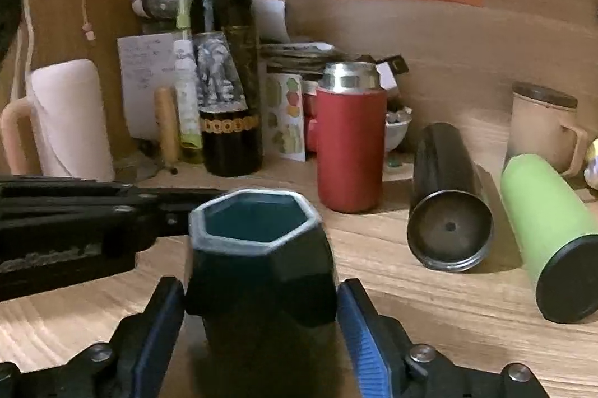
Would sliding the red tumbler a little leftward in the image bring it nearer to the cup? Yes.
A tight bounding box around the cup must grow to also include the red tumbler. Which side edge has to be pushed outward, the right or left one? Right.
With x increasing to the right across the image, is the x-coordinate of the tan mug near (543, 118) less than that of the dark bottle near (222, 7)? No.
If x-coordinates increased from the right edge toward the left edge, would the dark bottle near (222, 7) have a higher x-coordinate than the tan mug? Yes.
